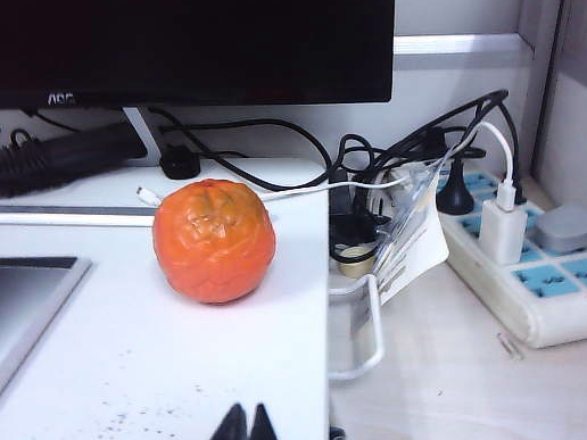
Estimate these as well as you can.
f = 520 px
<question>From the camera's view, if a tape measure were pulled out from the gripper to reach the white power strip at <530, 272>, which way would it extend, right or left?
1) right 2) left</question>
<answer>1)</answer>
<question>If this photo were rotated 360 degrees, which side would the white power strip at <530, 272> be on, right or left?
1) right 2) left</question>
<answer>1)</answer>
